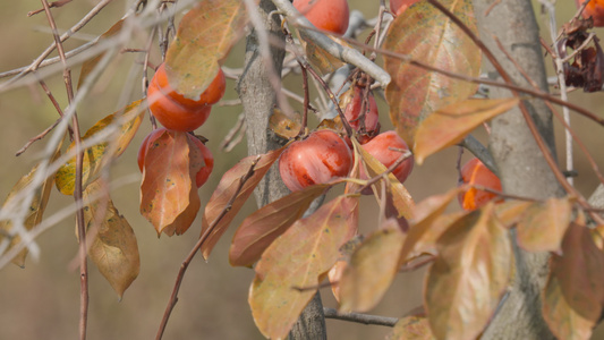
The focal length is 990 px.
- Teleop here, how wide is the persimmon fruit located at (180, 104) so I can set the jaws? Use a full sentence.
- A grasp on the persimmon fruit located at (180, 104) requires a jaw opening of about 0.054 meters.
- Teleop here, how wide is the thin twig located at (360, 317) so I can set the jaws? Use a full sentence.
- A grasp on the thin twig located at (360, 317) requires a jaw opening of about 0.007 meters.
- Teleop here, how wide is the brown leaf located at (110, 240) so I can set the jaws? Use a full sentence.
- A grasp on the brown leaf located at (110, 240) requires a jaw opening of about 0.038 meters.
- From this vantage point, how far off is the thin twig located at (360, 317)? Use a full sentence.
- Looking through the camera, the thin twig located at (360, 317) is about 0.867 meters away.
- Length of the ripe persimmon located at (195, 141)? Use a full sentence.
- In real life, the ripe persimmon located at (195, 141) is about 0.062 meters long.
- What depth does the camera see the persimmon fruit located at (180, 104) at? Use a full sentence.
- The depth of the persimmon fruit located at (180, 104) is 0.766 meters.
